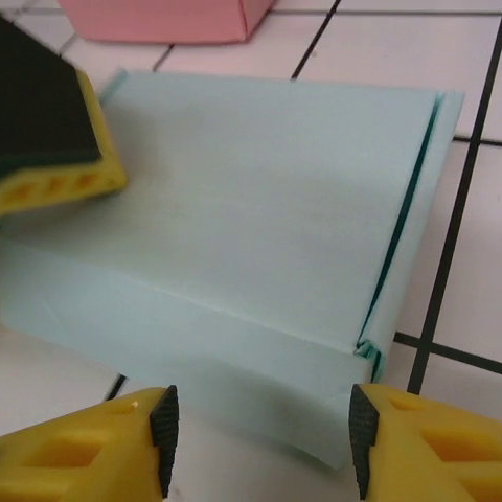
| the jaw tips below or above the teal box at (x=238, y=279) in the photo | below |
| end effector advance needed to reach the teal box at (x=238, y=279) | 37 millimeters |
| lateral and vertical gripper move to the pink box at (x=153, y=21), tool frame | 70 millimeters to the left; 90 millimeters up |
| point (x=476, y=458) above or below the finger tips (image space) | below |
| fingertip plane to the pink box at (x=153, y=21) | 245 millimeters |
